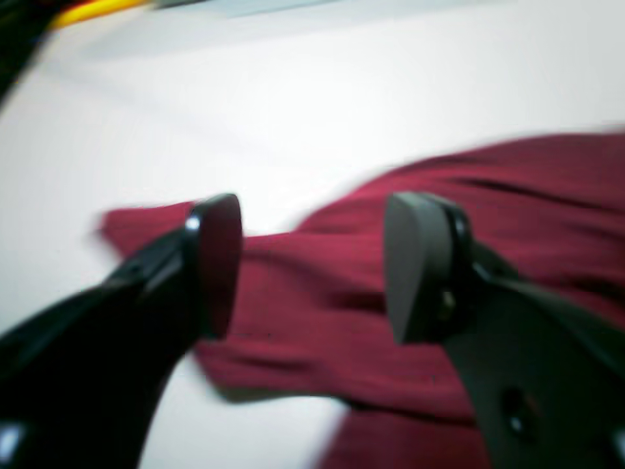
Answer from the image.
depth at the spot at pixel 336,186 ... 27.6 centimeters
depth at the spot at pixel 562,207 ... 23.3 centimeters
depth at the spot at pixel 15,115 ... 42.9 centimeters
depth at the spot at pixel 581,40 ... 32.4 centimeters
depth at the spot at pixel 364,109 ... 32.1 centimeters
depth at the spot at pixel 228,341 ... 22.4 centimeters
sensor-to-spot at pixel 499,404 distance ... 7.1 centimeters
